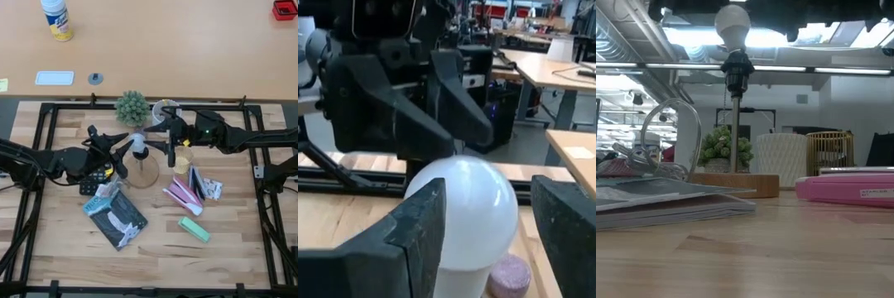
left/right + up/down from the gripper axis to the lightbulb at 468,204
[centimetres]
=> Left by 0.9 cm, then down by 1.3 cm
What's the distance from my viewpoint to the lightbulb at 468,204 (centimetres)?
=> 12.4 cm
